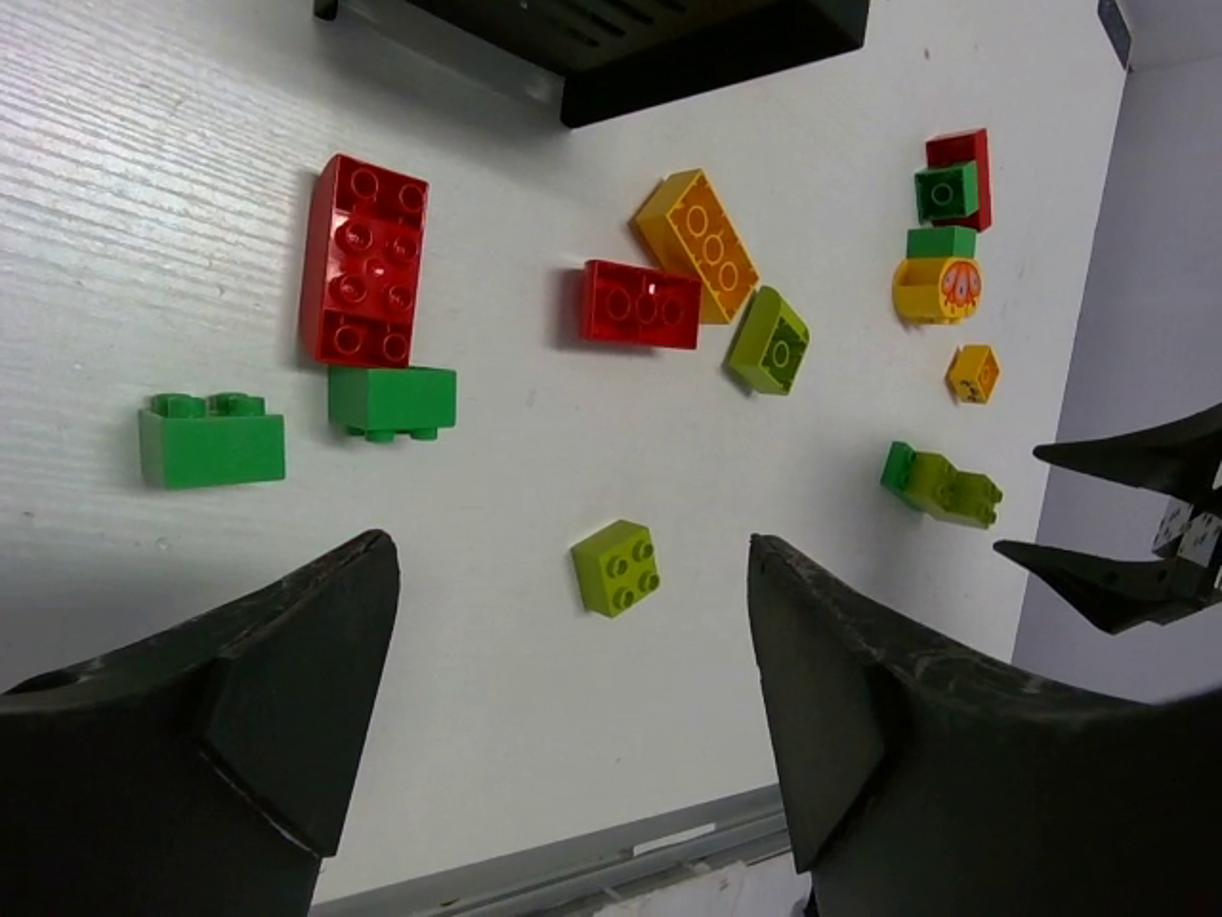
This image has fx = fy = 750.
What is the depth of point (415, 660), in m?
0.291
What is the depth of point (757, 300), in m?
0.386
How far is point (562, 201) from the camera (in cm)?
30.6
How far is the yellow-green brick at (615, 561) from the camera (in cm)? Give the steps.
True span ≈ 3.7 cm
Edges: (607, 527), (626, 609)
Apparent span = √((626 - 607)² + (609 - 527)²) = 84 px
Distance from the camera = focal length · true span / apparent span = 750 · 3.7 / 84 = 33.0 cm
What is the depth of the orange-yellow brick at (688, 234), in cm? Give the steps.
True span ≈ 7.0 cm
Edges: (661, 184), (734, 318)
Apparent span = √((734 - 661)² + (318 - 184)²) = 153 px
Distance from the camera = focal length · true span / apparent span = 750 · 7.0 / 153 = 34.3 cm
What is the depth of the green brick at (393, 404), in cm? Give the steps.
True span ≈ 4.2 cm
Edges: (328, 403), (454, 406)
Apparent span = √((454 - 328)² + (406 - 403)²) = 126 px
Distance from the camera = focal length · true span / apparent span = 750 · 4.2 / 126 = 25.0 cm
